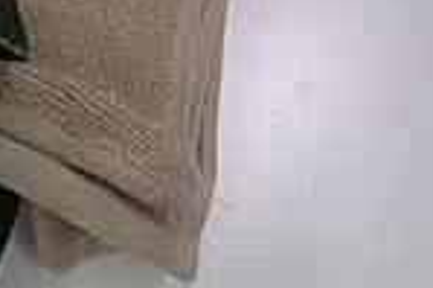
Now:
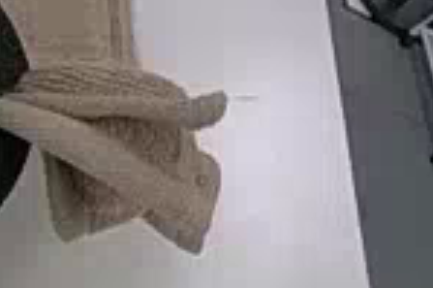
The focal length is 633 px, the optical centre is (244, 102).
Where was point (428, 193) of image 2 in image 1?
out of view
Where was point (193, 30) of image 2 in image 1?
out of view
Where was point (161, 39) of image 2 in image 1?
out of view
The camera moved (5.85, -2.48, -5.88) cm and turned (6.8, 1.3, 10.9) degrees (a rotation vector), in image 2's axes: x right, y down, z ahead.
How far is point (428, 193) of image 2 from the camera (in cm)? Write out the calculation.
Same point in image 1: out of view, so can't triangulate
Estimated depth: about 188.0 cm
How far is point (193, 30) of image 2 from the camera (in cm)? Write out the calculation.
Same point in image 1: out of view, so can't triangulate
Estimated depth: about 44.9 cm
